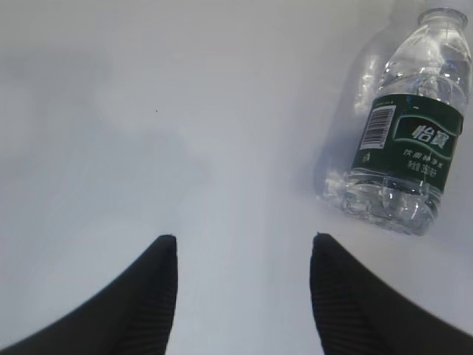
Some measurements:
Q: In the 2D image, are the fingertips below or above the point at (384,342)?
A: In the 2D image, the fingertips are above the point at (384,342).
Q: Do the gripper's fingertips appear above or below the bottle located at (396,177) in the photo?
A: In the photo, the gripper's fingertips are below the bottle located at (396,177).
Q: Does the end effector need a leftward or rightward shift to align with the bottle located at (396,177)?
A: Pretty sure it's right.
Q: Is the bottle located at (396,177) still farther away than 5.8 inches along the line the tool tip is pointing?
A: no
